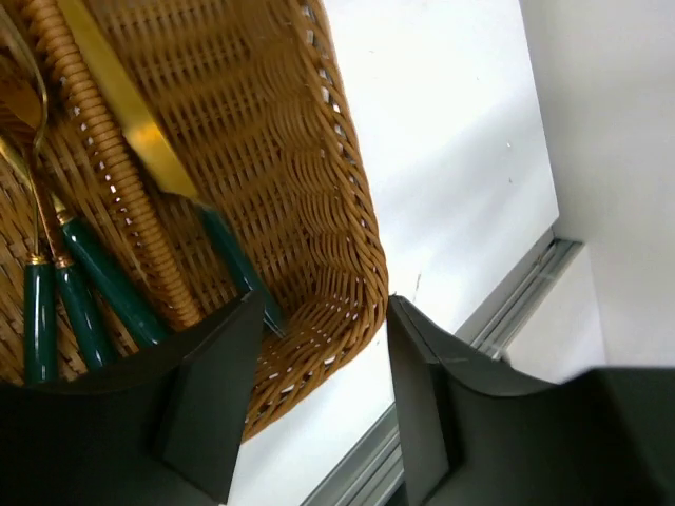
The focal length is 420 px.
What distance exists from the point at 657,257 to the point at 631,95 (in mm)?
187

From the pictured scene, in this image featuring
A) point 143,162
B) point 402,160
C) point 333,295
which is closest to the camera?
point 143,162

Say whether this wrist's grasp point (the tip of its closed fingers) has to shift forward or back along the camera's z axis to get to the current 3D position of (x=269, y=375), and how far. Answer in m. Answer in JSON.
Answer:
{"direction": "forward", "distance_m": 0.063}

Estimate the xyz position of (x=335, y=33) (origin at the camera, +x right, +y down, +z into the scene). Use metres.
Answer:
(-0.001, -0.141, 0.259)

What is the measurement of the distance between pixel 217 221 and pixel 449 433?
0.17 meters

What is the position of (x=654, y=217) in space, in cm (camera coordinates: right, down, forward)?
(33.1, -4.1, 42.8)

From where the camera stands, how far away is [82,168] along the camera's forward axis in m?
0.18

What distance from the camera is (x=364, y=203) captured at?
21.5 cm

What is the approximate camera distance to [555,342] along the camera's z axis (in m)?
0.49

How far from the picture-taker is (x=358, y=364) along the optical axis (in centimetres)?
31.3

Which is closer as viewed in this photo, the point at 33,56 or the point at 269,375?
the point at 33,56

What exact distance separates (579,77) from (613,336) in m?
0.36

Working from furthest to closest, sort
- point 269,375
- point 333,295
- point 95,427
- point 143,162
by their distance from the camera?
point 333,295
point 269,375
point 143,162
point 95,427

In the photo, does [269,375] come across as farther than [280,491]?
No

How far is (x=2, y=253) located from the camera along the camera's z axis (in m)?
0.17

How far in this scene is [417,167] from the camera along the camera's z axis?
31.9 centimetres

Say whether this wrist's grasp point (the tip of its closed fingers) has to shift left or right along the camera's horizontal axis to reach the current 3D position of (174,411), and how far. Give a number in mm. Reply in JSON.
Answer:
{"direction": "left", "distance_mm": 24}

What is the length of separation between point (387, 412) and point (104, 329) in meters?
0.23

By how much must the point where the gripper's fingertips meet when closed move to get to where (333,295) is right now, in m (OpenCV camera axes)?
(0.004, 0.007, 0.100)

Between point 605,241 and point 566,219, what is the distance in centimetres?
4.9

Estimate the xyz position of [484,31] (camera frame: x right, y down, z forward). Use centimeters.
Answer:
(12.3, -18.9, 34.3)

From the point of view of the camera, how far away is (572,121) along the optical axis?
41.9 centimetres

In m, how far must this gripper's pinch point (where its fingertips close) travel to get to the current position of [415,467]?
0.07

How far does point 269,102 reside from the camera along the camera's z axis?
0.734ft

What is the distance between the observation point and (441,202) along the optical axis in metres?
0.34

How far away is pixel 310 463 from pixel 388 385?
85 millimetres
